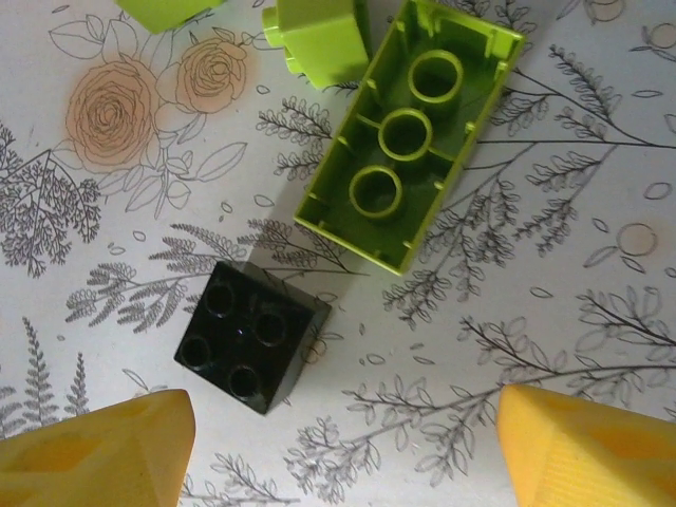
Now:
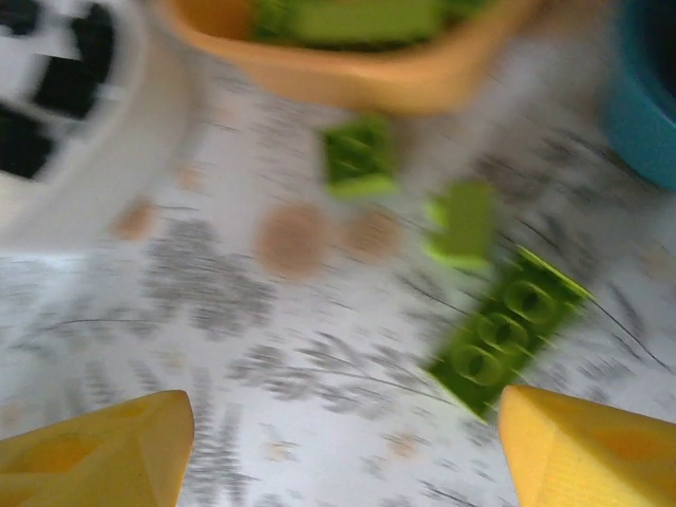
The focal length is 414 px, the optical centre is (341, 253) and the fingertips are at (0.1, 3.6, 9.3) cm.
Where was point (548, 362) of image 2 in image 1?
[485, 182]
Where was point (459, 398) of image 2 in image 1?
[366, 252]
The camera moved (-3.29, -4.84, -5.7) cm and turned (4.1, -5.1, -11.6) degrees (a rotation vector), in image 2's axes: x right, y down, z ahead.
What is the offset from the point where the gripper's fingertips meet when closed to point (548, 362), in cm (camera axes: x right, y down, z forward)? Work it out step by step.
In image 1: (485, 182)
Lens distortion: small
Corrected for the turn = (485, 182) rotated by (-4.1, 5.1, 11.6) degrees = (535, 245)
Parallax in y = 245 − 362 = -117 px
Pixels from centre = 245 − 253 = -8 px
Depth = (focal length × move down − pixels from centre × move ahead) / parallax = (414 × (-4.84) − (-8) × (-5.7)) / (-117) = (-2003.76 − 45.6) / (-117) = -2049.36 / (-117) = 17.5 cm
Right of the camera ≈ 8.9 cm
Down from the camera ≈ 4.7 cm
From the fingertips = (right, down, depth) − fingertips = (8.9, 4.7, 17.5) − (0.1, 3.6, 9.3) = (8.8, 1.1, 8.2) cm
Between the fingers? no
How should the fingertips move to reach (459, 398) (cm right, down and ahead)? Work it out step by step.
In image 1: (366, 252)
Lens distortion: small
Corrected for the turn = (366, 252) rotated by (-4.1, 5.1, 11.6) degrees = (400, 290)
Parallax in y = 290 − 398 = -108 px
Pixels from centre = 290 − 253 = 37 px
Depth = (focal length × move down − pixels from centre × move ahead) / parallax = (414 × (-4.84) − 37 × (-5.7)) / (-108) = (-2003.76 − (-210.9)) / (-108) = -1792.86 / (-108) = 16.6 cm
Right of the camera = (x − centre x) × depth / focal length = (459 − 341) × 16.6 / 414 = 4.7 cm
Down from the camera = (y − centre y) × depth / focal length = (398 − 253) × 16.6 / 414 = 5.8 cm
From the fingertips = (right, down, depth) − fingertips = (4.7, 5.8, 16.6) − (0.1, 3.6, 9.3) = (4.6, 2.2, 7.3) cm
Between the fingers? no
